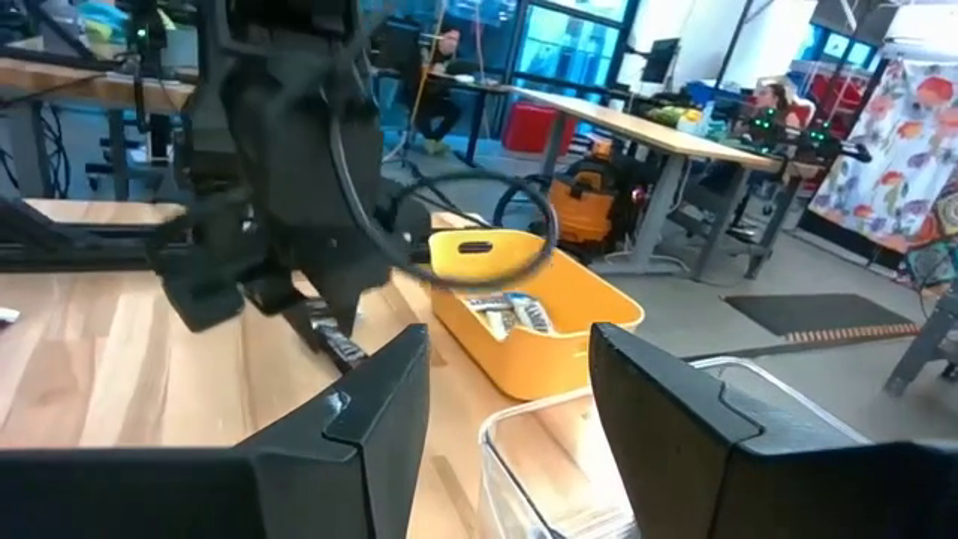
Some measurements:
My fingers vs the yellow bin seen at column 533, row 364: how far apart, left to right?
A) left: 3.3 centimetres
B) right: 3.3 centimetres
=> B
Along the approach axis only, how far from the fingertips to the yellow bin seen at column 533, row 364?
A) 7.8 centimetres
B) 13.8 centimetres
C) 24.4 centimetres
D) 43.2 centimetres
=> C
